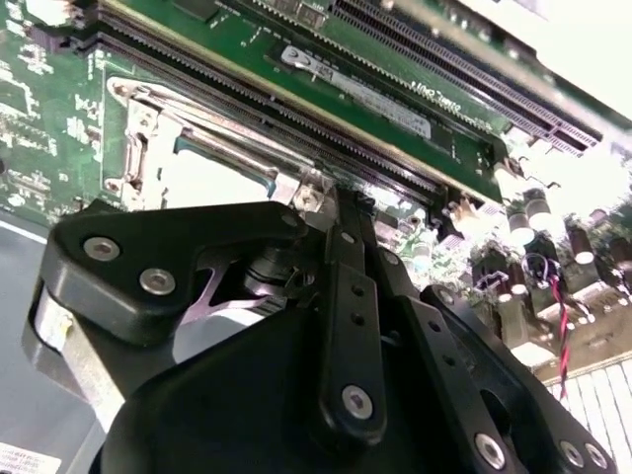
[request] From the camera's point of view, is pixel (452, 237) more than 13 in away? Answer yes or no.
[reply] no
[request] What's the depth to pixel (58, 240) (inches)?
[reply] roughly 2.7 in
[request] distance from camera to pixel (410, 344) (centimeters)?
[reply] roughly 8.7 cm
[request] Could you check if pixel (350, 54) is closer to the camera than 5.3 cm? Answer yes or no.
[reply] no
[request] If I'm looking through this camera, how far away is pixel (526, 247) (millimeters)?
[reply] roughly 160 mm
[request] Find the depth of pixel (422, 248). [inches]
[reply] roughly 6.7 in
